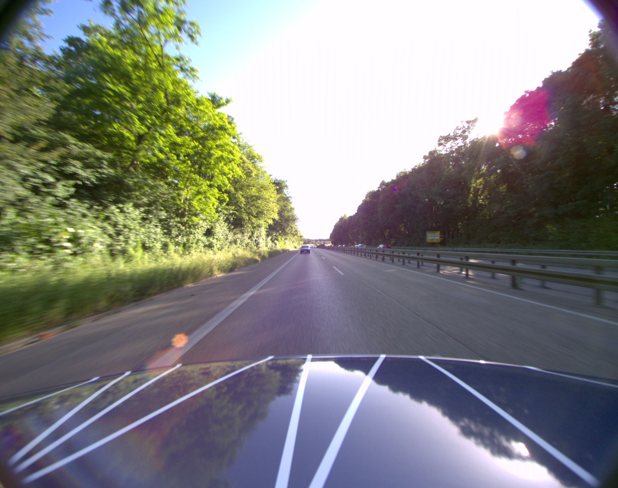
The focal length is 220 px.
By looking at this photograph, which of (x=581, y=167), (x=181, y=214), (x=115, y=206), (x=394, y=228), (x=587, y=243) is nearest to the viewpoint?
(x=115, y=206)

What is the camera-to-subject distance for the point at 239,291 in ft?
26.8

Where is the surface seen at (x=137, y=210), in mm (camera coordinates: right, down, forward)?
(-8786, -1827, 11070)

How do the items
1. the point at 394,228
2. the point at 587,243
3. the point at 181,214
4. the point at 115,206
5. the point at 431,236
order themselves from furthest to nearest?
1. the point at 394,228
2. the point at 431,236
3. the point at 587,243
4. the point at 181,214
5. the point at 115,206

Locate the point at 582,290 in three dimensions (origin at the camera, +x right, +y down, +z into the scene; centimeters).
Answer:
(608, 99, 484)

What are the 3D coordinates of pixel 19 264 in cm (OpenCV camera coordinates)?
(-821, 51, 612)

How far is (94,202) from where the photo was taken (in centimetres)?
909

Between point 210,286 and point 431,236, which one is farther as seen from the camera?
point 431,236

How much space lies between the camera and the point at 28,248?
622cm

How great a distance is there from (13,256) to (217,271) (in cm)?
687

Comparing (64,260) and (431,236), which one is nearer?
(64,260)

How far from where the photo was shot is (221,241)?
20.6m

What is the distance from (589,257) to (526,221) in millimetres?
8534

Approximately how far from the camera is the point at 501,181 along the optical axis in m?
25.8

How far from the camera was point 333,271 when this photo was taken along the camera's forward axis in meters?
12.7

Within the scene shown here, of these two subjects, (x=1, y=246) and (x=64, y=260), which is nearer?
(x=1, y=246)

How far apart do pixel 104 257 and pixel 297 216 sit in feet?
141

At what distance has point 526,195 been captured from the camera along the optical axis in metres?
25.3

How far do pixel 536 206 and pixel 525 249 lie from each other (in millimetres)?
4621

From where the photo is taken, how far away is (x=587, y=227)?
59.7ft

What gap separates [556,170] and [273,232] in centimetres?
4241

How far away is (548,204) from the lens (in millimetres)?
23165

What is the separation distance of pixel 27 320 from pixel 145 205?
9.80 meters
